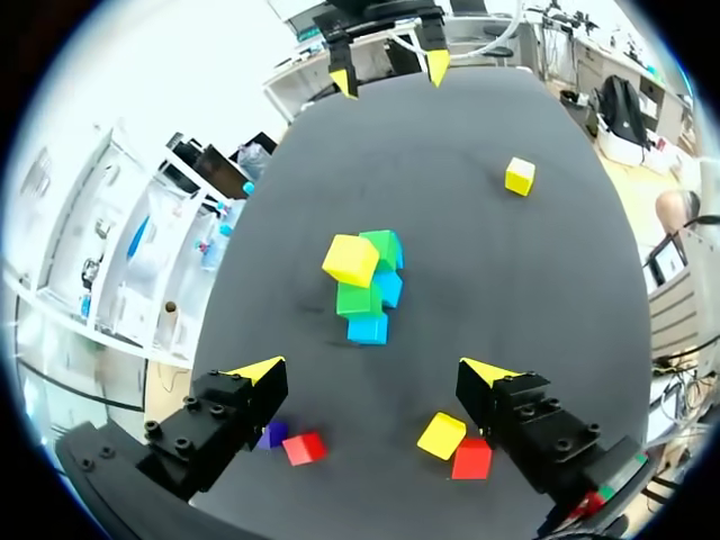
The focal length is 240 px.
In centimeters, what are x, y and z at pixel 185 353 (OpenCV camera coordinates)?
(-117.7, 50.0, 109.8)

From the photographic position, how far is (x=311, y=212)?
1.162 feet

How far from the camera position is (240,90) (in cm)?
168.3

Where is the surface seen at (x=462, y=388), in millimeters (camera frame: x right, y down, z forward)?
(43, 52, 95)

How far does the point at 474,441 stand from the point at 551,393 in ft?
0.276

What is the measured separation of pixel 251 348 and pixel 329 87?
305.1cm

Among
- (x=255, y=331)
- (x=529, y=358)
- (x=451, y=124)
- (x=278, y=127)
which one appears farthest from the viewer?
(x=278, y=127)

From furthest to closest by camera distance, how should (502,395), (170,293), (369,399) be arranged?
(170,293) > (369,399) > (502,395)

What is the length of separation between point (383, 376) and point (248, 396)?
0.563 feet

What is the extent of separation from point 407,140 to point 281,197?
250 millimetres

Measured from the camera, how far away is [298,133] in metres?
0.520

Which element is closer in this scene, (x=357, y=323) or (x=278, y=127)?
(x=357, y=323)

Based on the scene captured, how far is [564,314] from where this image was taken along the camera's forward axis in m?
0.171

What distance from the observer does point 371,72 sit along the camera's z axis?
2187mm

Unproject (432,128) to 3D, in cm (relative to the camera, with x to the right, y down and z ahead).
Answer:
(10.5, -24.8, 33.7)

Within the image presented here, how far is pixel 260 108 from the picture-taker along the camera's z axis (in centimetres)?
198.7

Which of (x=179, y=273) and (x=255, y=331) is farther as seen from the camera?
(x=179, y=273)

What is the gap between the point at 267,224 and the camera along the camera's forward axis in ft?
1.275

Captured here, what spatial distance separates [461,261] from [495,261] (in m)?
0.037

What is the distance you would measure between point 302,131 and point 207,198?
52.97 inches

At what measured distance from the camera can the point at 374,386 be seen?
0.217 m

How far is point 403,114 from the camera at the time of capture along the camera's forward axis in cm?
38.6

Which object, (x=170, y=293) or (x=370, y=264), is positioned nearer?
(x=370, y=264)
